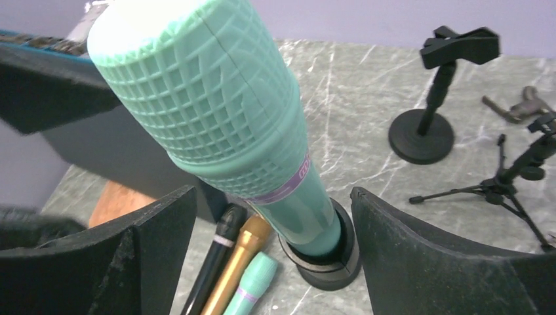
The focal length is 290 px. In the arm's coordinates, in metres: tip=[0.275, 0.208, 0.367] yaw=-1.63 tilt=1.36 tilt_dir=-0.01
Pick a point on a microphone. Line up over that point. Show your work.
Microphone: pixel (259, 272)
Where the gripper would land: (334, 269)
Gap right in the image ≈ -0.112 m
Gap up in the image ≈ -0.007 m
Image right, in the arm's axes = (cos(yaw), sin(yaw)) = (cos(-1.63), sin(-1.63)) = (-0.059, -0.998)
Image up, in the arm's axes = (-sin(yaw), cos(yaw)) = (0.998, -0.059)
Move = gap right × image right + gap up × image up = -0.112 × (-0.059, -0.998) + (-0.007) × (0.998, -0.059) = (0.000, 0.112) m
Target = tip + move = (0.275, 0.208) + (0.000, 0.112) = (0.275, 0.320) m
Distance to move = √(0.000² + 0.112²) = 0.112 m
Lined up already (within 0.02 m)? 0.112 ≥ 0.02, so no
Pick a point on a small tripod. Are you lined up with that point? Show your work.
Small tripod: pixel (495, 188)
Where the gripper would land: (334, 269)
Gap right in the image ≈ 0.239 m
Gap up in the image ≈ 0.094 m
Image right, in the arm's axes = (cos(yaw), sin(yaw)) = (cos(-1.63), sin(-1.63)) = (-0.059, -0.998)
Image up, in the arm's axes = (-sin(yaw), cos(yaw)) = (0.998, -0.059)
Move = gap right × image right + gap up × image up = 0.239 × (-0.059, -0.998) + 0.094 × (0.998, -0.059) = (0.080, -0.244) m
Target = tip + move = (0.275, 0.208) + (0.080, -0.244) = (0.355, -0.036) m
Distance to move = √(0.080² + (-0.244)²) = 0.257 m
Lined up (within 0.02 m)? 0.257 ≥ 0.02, so no
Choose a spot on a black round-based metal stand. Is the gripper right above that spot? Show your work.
Black round-based metal stand: pixel (421, 149)
Where the gripper would land: (334, 269)
Gap right in the image ≈ 0.167 m
Gap up in the image ≈ 0.188 m
Image right, in the arm's axes = (cos(yaw), sin(yaw)) = (cos(-1.63), sin(-1.63)) = (-0.059, -0.998)
Image up, in the arm's axes = (-sin(yaw), cos(yaw)) = (0.998, -0.059)
Move = gap right × image right + gap up × image up = 0.167 × (-0.059, -0.998) + 0.188 × (0.998, -0.059) = (0.178, -0.178) m
Target = tip + move = (0.275, 0.208) + (0.178, -0.178) = (0.453, 0.030) m
Distance to move = √(0.178² + (-0.178)²) = 0.252 m
Lined up (within 0.02 m)? 0.252 ≥ 0.02, so no
